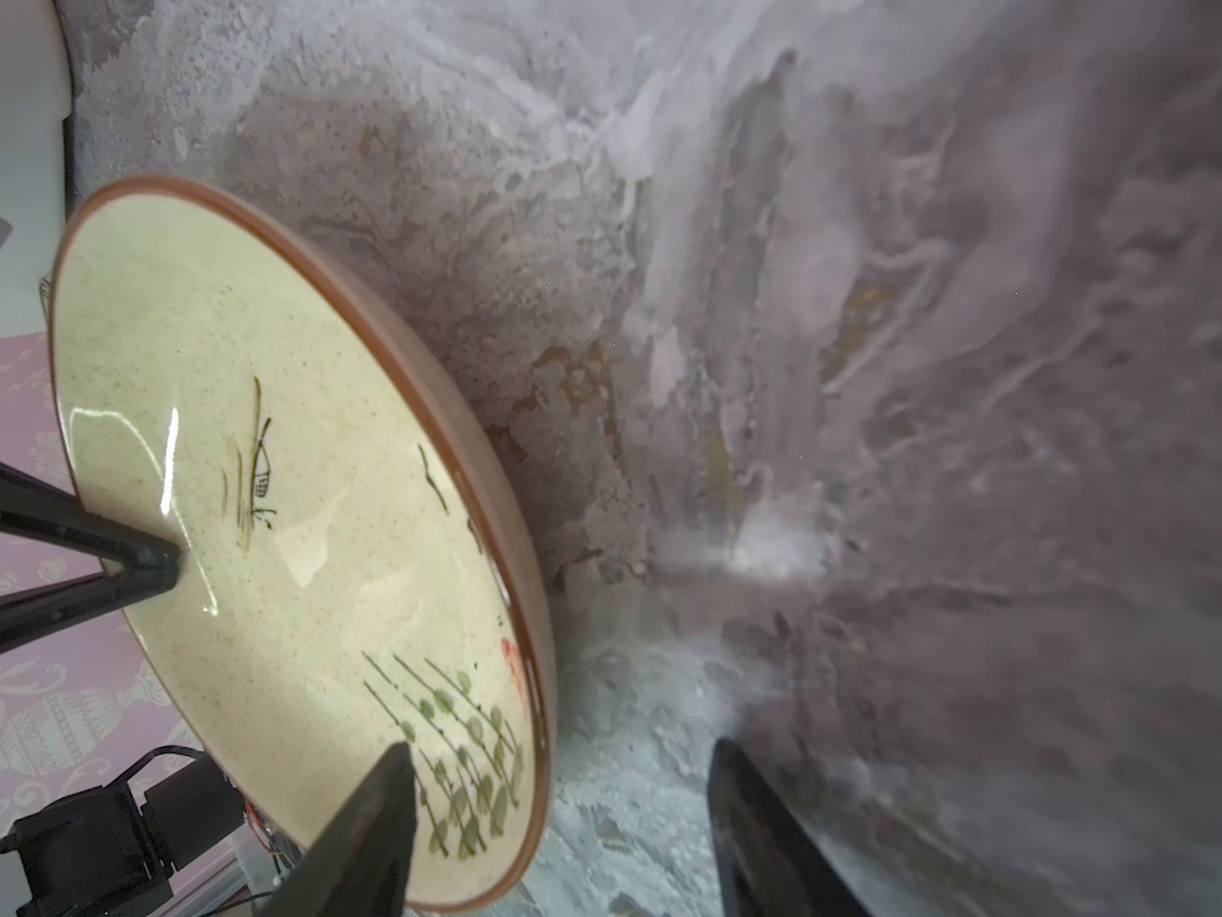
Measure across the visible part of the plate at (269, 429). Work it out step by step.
Real size ≈ 16.0 cm
Opposite edges: (162, 177), (466, 908)
Apparent size = sqrt((466 - 162)^2 + (908 - 177)^2) = 792 px
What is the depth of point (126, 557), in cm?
17.6
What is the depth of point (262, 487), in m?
0.163
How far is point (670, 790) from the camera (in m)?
0.113
